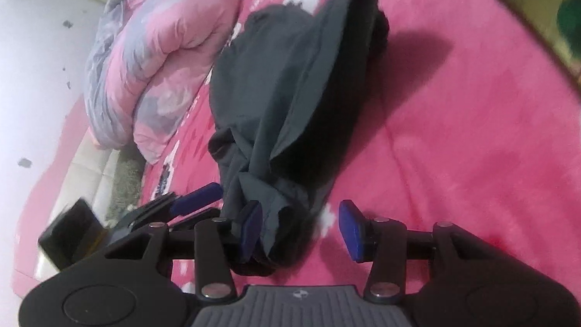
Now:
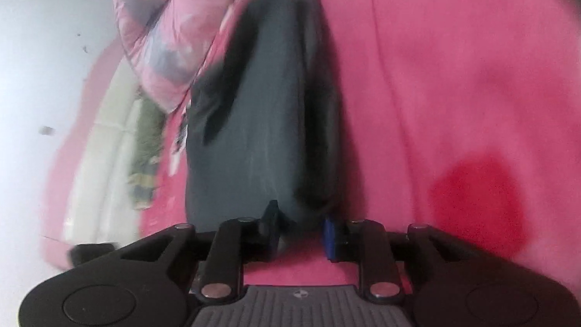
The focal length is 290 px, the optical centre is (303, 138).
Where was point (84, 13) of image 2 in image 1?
[71, 47]
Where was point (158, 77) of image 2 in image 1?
[139, 125]
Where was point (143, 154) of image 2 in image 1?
[119, 201]
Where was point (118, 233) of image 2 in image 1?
hidden
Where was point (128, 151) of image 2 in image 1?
[105, 194]
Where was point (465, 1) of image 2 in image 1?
[452, 95]
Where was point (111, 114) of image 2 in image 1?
[89, 155]
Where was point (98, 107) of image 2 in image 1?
[77, 146]
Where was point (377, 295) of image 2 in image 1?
on the gripper
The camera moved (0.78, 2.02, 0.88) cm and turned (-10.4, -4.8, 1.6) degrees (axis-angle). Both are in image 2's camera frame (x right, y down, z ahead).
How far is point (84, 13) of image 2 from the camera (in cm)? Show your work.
Same point in image 1: (71, 47)
Lens distortion: too large to triangulate
Depth by eye ≈ 147.9 cm
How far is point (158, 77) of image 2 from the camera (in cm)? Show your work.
Same point in image 1: (139, 125)
Lens distortion: too large to triangulate
Depth by eye ≈ 93.8 cm
